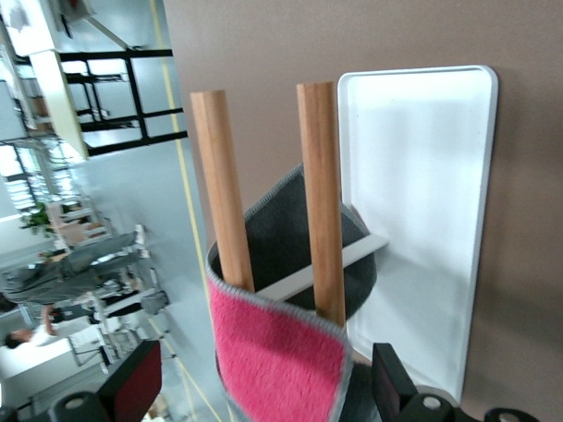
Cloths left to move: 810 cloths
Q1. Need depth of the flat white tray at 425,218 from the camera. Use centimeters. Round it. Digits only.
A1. 23

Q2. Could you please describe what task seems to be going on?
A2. The robot seems to be handling cloths draped over a rack with wooden rods, next to a tray.

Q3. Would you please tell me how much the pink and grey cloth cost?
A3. The photo can't show its price.

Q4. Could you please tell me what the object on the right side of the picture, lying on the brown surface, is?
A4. A white rectangular tray

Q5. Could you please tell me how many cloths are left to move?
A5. 810 cloths

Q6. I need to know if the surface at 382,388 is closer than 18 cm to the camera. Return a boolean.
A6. true

